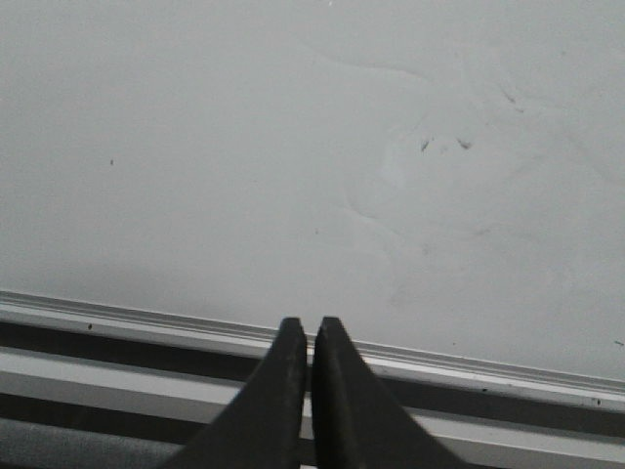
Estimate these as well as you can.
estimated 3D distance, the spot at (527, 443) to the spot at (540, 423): 1.4 cm
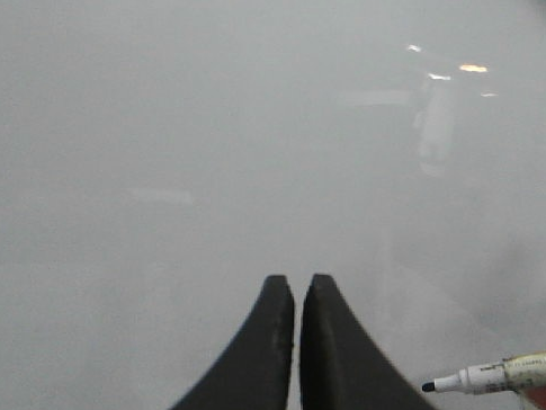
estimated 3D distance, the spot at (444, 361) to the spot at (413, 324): 4.3 cm
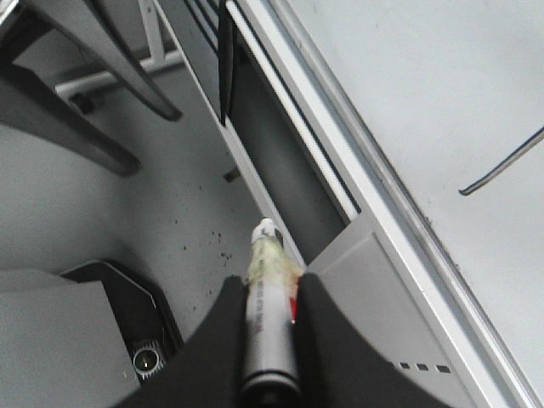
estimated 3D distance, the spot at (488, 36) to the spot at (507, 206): 8.3 cm
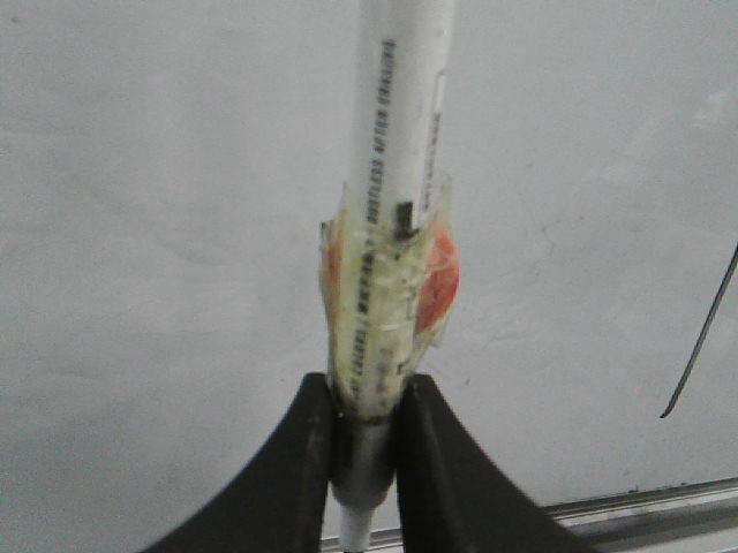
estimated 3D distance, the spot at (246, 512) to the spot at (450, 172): 12.0 cm
